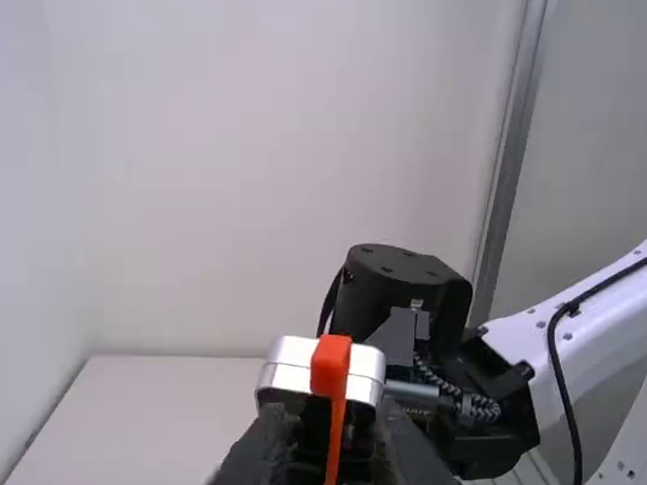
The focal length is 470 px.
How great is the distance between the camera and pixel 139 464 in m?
0.702

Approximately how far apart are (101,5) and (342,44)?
39.9 cm

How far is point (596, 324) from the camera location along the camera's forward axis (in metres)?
0.308

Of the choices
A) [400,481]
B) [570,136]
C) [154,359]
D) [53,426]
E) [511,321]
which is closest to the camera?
[400,481]

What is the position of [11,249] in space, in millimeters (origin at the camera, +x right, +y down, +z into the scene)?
(-463, 10, 700)

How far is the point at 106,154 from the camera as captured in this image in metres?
0.851

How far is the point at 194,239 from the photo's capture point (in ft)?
3.002

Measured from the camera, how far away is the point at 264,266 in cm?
94.2

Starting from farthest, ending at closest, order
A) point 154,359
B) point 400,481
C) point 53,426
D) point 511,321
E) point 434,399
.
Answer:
1. point 154,359
2. point 53,426
3. point 511,321
4. point 434,399
5. point 400,481

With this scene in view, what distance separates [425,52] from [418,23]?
49 mm

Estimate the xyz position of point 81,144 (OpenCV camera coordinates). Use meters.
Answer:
(-0.429, -0.173, 0.842)

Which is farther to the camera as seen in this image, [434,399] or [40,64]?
[40,64]

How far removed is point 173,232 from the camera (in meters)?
0.907

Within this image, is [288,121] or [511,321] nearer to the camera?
[511,321]

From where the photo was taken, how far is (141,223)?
89.7cm

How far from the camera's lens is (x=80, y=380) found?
88.6cm

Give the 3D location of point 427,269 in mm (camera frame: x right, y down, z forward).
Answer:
(58, 15, 267)

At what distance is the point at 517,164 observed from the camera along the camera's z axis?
0.862 meters

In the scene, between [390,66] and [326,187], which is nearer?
[390,66]

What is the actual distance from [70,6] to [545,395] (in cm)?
87.3

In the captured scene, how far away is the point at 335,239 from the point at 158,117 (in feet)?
1.288

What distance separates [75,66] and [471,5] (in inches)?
26.79

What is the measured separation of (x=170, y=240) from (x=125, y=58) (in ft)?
1.077
